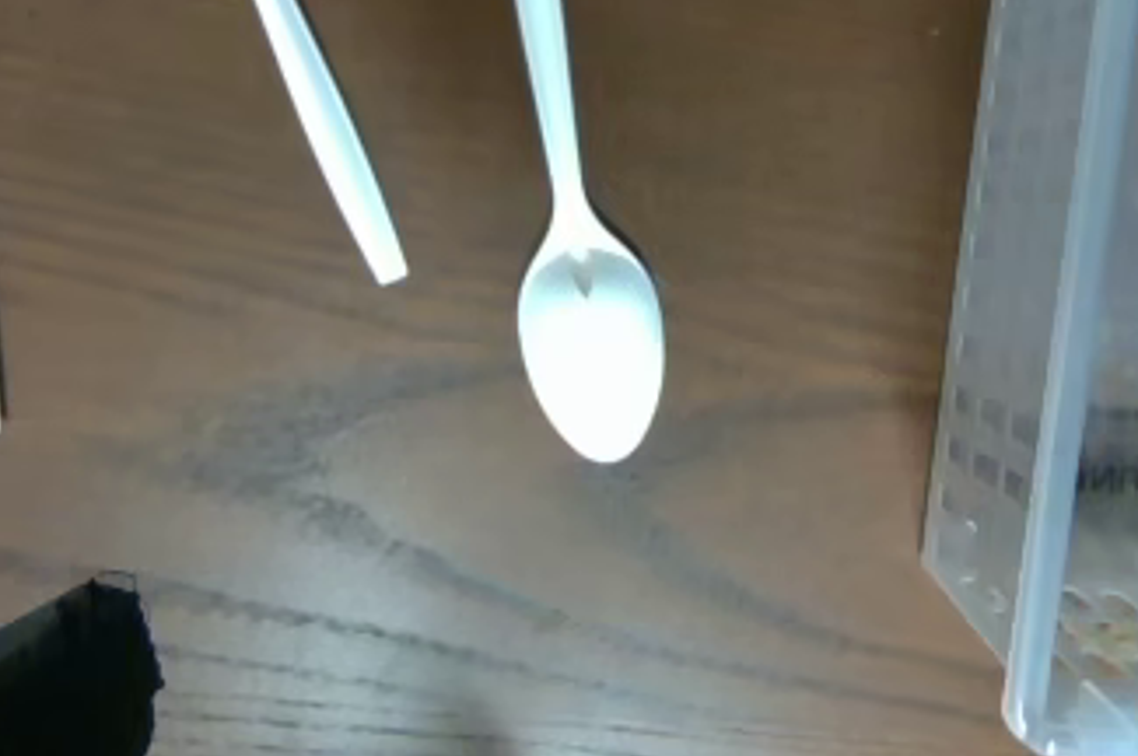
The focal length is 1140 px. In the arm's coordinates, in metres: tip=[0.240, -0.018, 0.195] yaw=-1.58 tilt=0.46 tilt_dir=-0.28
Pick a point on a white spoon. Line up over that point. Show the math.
White spoon: at (586, 285)
Going straight down, the gripper lands at: (531, 366)
Offset right in the image: about 0.014 m
Offset up in the image: about 0.021 m
Image right, in the arm's axes = (cos(yaw), sin(yaw)) = (cos(-1.58), sin(-1.58)) = (-0.009, -1.000)
Image up, in the arm's axes = (-sin(yaw), cos(yaw)) = (1.000, -0.009)
Move = offset right * image right + offset up * image up = 0.014 * (-0.009, -1.000) + 0.021 * (1.000, -0.009) = (0.021, -0.014) m
Goal = tip + move = (0.240, -0.018) + (0.021, -0.014) = (0.261, -0.032) m
Length of the move = sqrt(0.021^2 + (-0.014)^2) = 0.025 m
Lined up before the move (within 0.02 m)? 0.025 >= 0.02, so no
